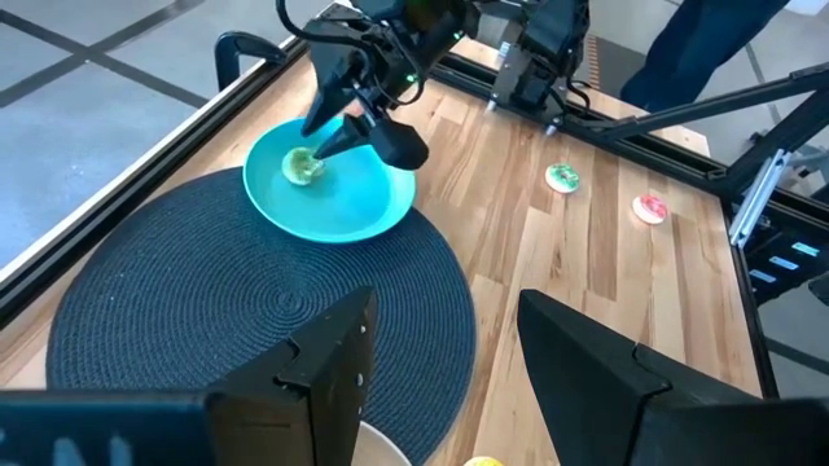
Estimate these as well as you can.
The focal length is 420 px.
How far forward along the approach axis does the teal plate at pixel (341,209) sit relative to the gripper's fingertips?
A. 19 cm
B. 9 cm
C. 39 cm
C.
To grab the teal plate, do I steer left or right?
A. right
B. left
B.
